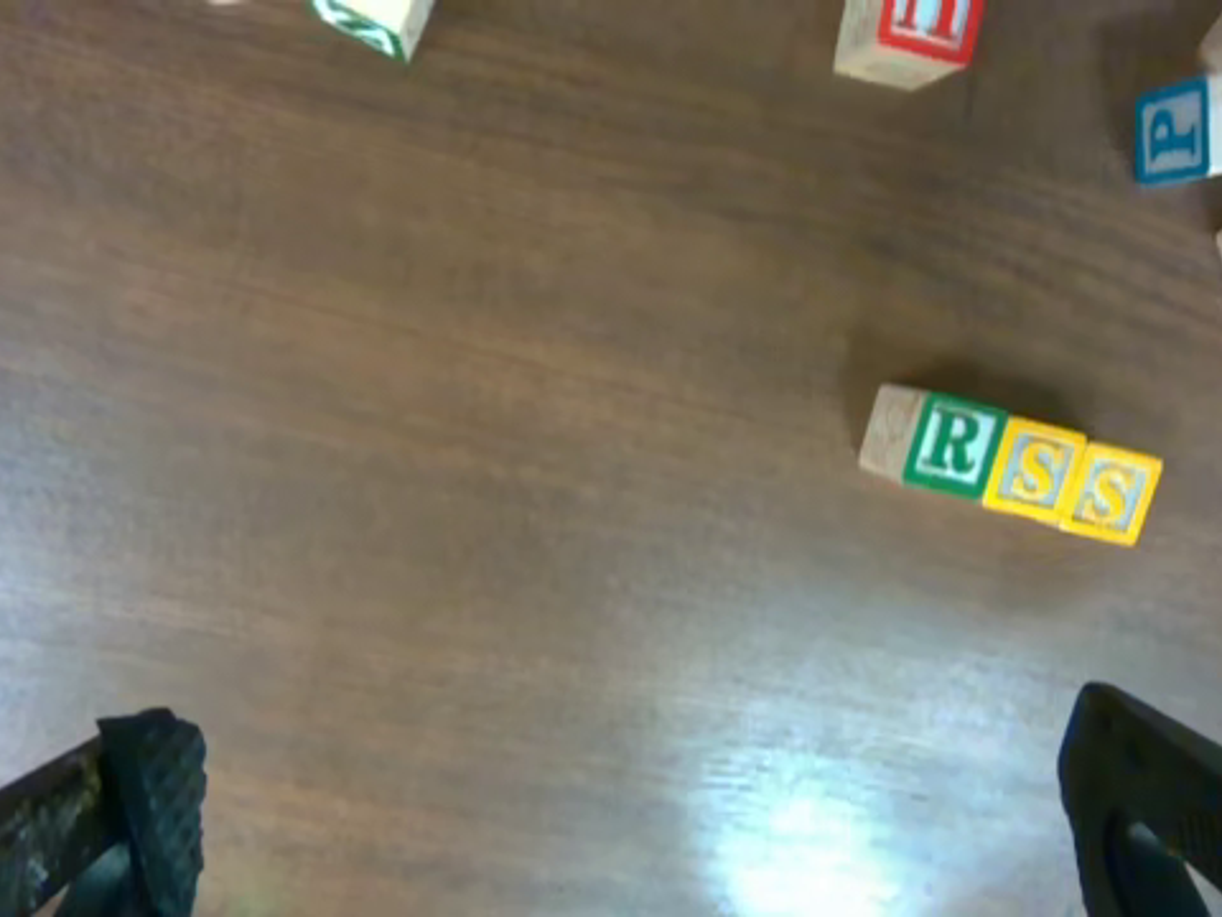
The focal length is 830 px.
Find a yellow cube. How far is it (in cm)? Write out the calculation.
Pixel: (1032, 485)
Edge pixels: (1024, 516), (1050, 426)
Span in pixels = sqrt((1050 - 1024)**2 + (516 - 426)**2) = 94 px
Real span ~ 3.0 cm
Distance = focal length * real span / span in pixels = 830 * 3.0 / 94 = 26.5 cm
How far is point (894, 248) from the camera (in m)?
0.278
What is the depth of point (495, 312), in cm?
26.3
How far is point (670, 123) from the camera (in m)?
0.260
